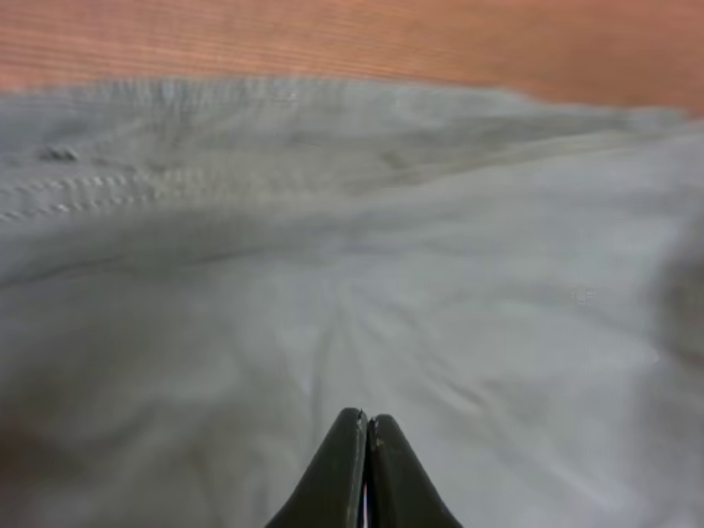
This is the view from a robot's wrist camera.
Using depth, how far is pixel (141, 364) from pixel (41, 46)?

12.3 cm.

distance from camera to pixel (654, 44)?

34.4 cm.

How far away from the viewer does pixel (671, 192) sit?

31.6 cm.

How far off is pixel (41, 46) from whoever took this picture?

17.9 cm.

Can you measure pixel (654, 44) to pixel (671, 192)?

11.9 cm.

